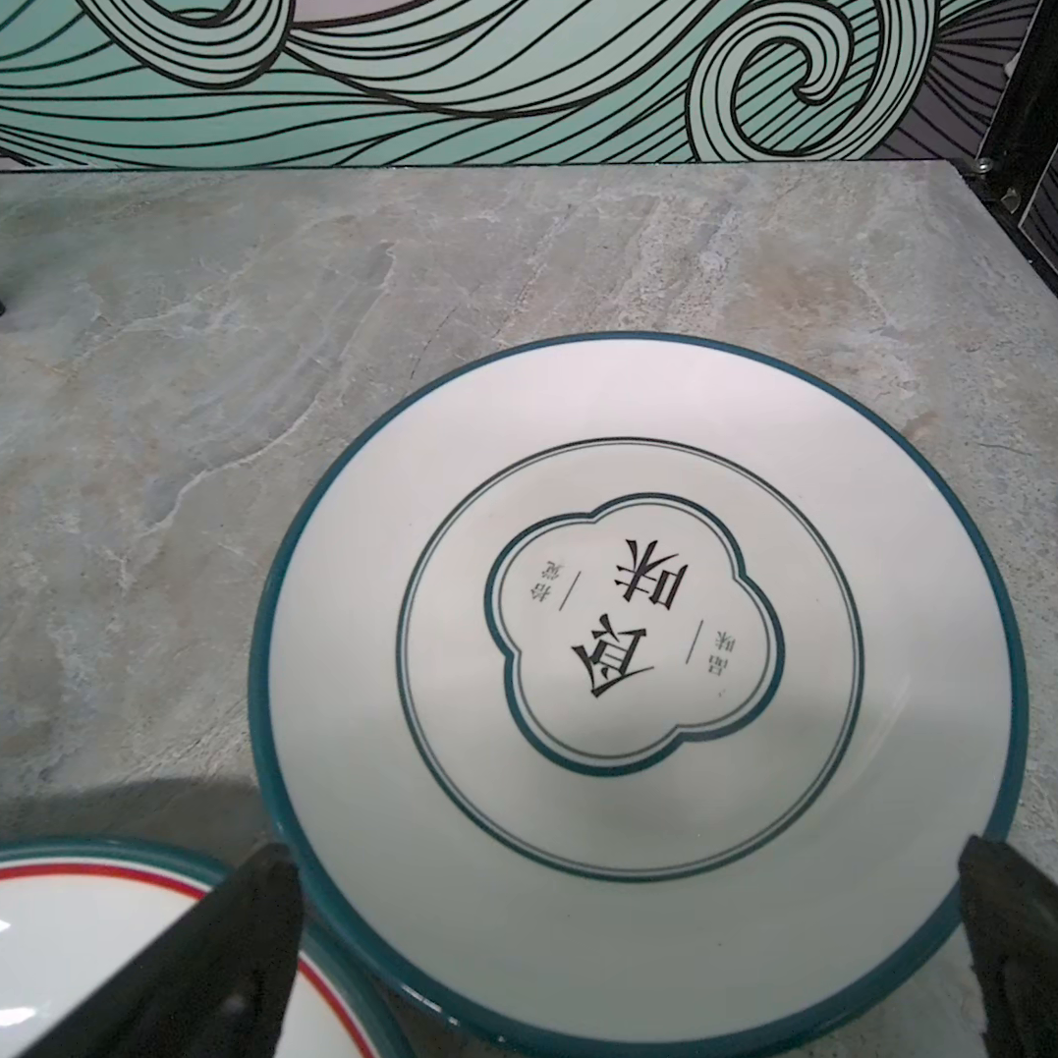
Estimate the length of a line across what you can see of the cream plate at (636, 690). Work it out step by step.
Physical span ~ 19.6 cm
Opposite edges: (465, 1023), (808, 375)
Apparent span = sqrt((808 - 465)**2 + (1023 - 375)**2) = 733 px
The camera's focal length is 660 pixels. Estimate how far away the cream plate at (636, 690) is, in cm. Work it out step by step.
Depth = focal length * physical span / apparent span = 660 * 19.6 / 733 = 17.6 cm
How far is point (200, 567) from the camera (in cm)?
20.8
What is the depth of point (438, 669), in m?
0.184
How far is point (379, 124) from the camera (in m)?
0.391
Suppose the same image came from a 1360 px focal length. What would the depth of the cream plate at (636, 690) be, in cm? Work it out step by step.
Depth = focal length * physical span / apparent span = 1360 * 19.6 / 733 = 36.4 cm
